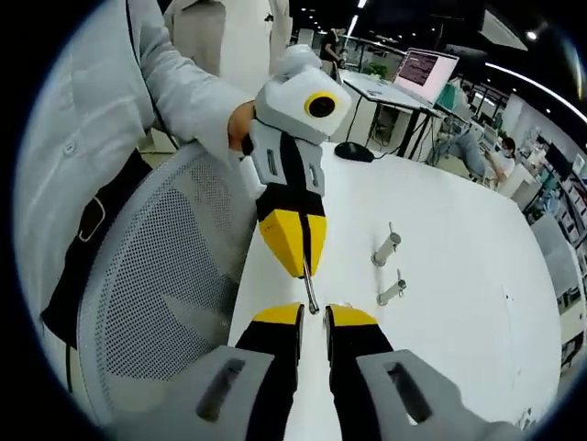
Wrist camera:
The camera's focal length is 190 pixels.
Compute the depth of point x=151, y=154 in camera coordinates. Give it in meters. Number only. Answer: 1.812
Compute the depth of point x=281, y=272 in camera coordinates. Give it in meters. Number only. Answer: 0.274
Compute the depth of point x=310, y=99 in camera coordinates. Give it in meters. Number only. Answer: 0.133
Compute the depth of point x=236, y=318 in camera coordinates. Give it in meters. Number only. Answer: 0.222
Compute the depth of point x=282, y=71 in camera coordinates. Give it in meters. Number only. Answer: 0.126
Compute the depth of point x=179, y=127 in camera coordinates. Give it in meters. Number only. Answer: 0.209
